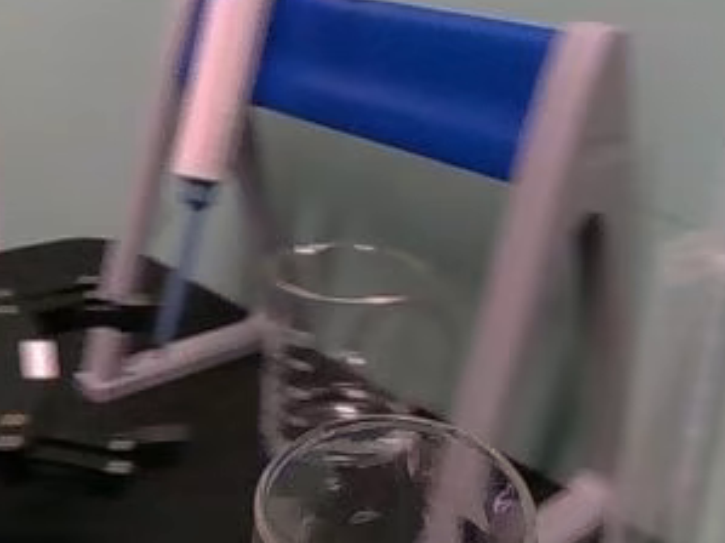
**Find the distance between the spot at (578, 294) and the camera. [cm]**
46.9 centimetres.

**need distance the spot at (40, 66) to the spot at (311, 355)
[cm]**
Looks like 56.2 centimetres.

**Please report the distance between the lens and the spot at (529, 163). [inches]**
Close to 15.6 inches.

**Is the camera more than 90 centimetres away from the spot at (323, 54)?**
No.

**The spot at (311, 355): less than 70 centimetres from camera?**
Yes.

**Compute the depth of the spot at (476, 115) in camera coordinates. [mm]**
I'd say 424 millimetres.

